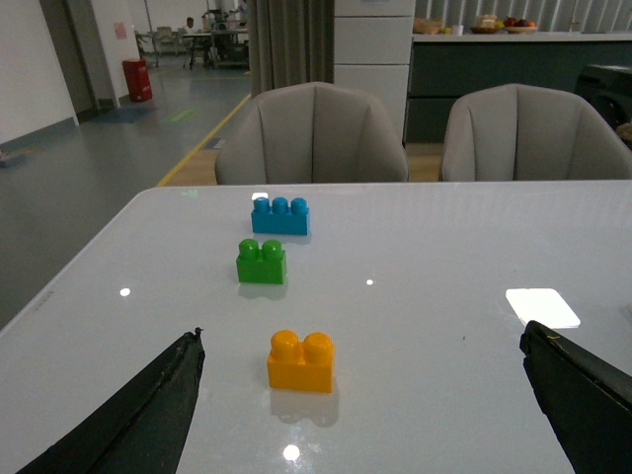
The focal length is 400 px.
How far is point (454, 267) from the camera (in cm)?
59.0
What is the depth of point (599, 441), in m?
0.075
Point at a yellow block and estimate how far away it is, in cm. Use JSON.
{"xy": [301, 360], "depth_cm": 37.7}
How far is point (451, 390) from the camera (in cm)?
39.7
